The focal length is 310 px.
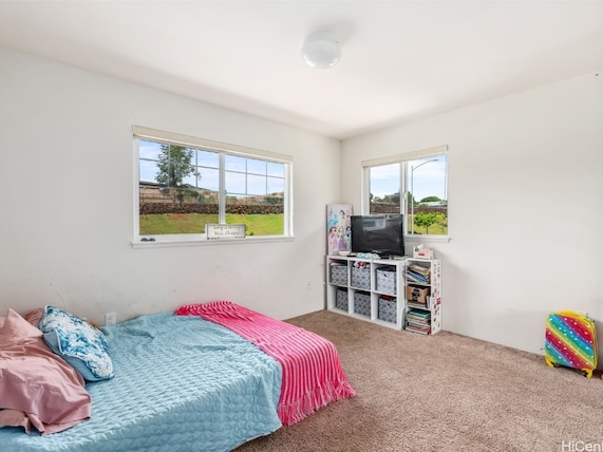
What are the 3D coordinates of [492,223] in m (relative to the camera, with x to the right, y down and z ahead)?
(1.95, -0.03, 3.05)

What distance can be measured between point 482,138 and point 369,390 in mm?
2675

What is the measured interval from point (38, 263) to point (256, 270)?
1.92 m

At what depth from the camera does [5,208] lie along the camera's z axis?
7.33 ft

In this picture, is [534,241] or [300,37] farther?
[534,241]

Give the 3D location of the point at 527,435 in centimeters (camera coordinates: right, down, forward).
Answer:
(129, 120, 171)

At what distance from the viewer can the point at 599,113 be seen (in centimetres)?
243

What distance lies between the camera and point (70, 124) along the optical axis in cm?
248

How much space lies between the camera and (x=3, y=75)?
224 centimetres

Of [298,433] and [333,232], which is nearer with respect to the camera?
[298,433]

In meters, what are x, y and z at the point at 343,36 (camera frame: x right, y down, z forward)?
(0.29, -1.27, 2.04)

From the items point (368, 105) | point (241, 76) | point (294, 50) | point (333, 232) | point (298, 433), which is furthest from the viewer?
point (333, 232)

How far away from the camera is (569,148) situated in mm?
2580

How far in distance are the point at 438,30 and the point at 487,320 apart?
271 cm

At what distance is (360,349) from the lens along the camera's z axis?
2952mm

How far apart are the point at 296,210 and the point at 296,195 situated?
0.64 ft

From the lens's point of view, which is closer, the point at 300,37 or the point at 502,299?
the point at 300,37

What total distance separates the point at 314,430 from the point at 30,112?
2.97 m

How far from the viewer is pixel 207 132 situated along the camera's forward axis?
10.6 feet

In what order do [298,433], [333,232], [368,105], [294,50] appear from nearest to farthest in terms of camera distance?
1. [298,433]
2. [294,50]
3. [368,105]
4. [333,232]

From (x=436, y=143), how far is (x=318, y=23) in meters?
2.17

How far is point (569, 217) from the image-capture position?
2587 millimetres

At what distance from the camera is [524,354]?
2.74 meters
